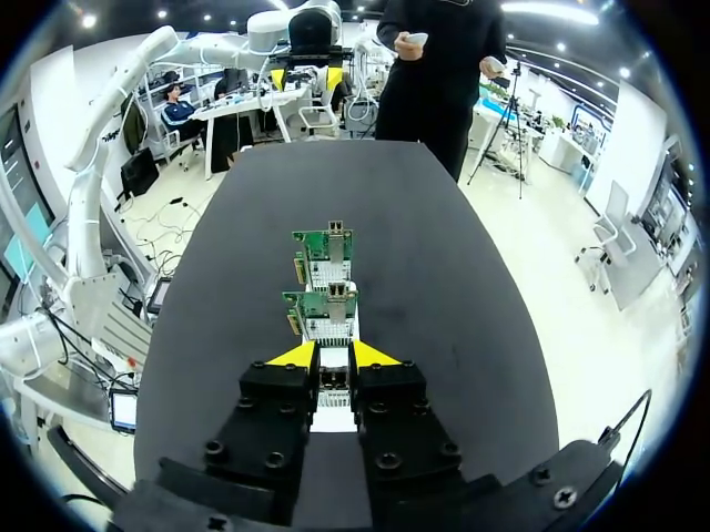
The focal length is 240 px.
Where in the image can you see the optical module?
(333,380)

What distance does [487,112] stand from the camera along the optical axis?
5.745 feet

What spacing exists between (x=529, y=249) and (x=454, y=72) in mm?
1570

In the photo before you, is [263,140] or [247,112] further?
[263,140]

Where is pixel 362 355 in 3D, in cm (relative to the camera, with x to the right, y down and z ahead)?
(1.0, 4.5, 10.4)

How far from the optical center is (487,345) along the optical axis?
0.290 meters

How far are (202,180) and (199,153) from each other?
83.4cm

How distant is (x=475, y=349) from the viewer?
0.289 meters

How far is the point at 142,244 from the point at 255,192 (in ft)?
6.025

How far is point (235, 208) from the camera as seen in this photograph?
0.523m

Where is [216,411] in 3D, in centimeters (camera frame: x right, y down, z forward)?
(-17.3, 21.2, 24.0)

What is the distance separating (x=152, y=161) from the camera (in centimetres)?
219.1

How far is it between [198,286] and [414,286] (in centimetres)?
38.7

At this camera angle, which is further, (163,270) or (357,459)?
(163,270)

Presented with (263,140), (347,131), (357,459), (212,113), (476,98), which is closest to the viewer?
(357,459)

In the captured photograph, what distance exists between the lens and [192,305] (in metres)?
0.353

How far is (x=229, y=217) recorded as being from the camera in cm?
50.2

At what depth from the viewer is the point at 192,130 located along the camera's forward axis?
2.104 meters
